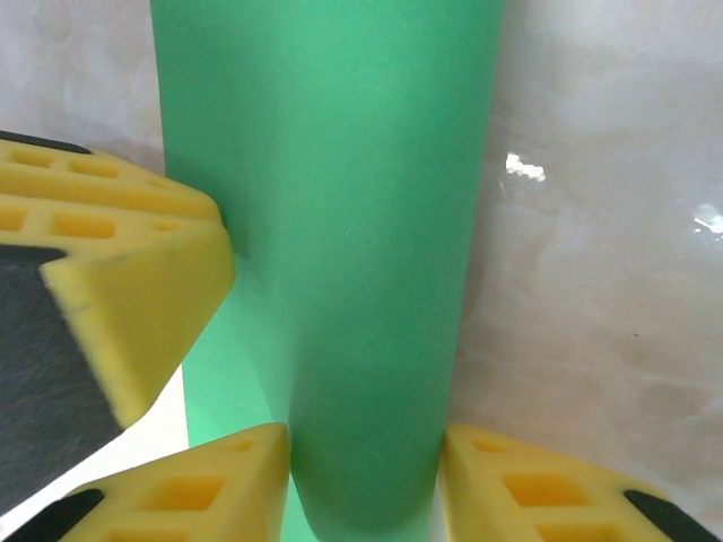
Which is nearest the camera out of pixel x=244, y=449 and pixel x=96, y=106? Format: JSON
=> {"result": "pixel x=244, y=449"}
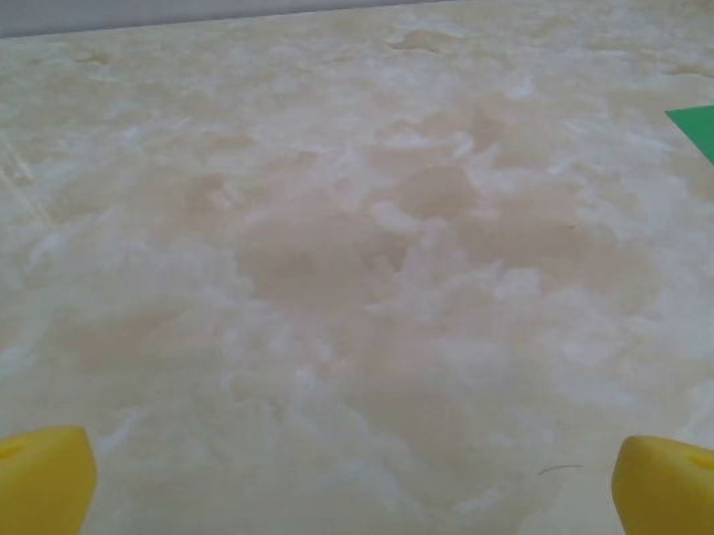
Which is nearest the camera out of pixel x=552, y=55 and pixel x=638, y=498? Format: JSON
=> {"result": "pixel x=638, y=498"}
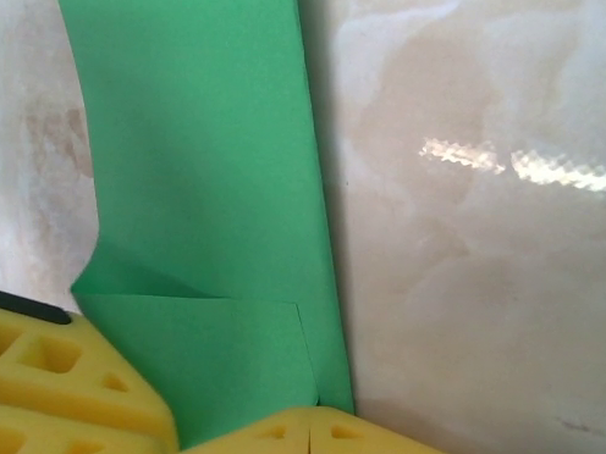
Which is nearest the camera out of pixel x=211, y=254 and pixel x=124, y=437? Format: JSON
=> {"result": "pixel x=124, y=437"}
